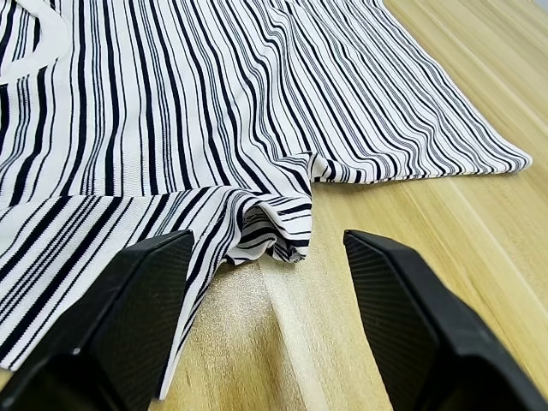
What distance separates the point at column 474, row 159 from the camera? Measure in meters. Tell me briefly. Around 0.224 metres.
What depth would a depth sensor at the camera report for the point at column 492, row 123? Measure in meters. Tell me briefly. 0.268 metres from the camera.
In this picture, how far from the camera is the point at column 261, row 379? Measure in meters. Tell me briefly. It's roughly 0.110 metres from the lens.
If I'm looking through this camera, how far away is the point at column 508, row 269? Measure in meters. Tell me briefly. The camera is 0.177 metres from the point at column 508, row 269.
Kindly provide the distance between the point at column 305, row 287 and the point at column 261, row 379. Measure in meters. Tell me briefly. ~0.046 metres
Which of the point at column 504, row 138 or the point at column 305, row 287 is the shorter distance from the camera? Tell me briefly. The point at column 305, row 287 is closer to the camera.
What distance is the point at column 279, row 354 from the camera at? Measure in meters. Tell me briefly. Looks like 0.117 metres.
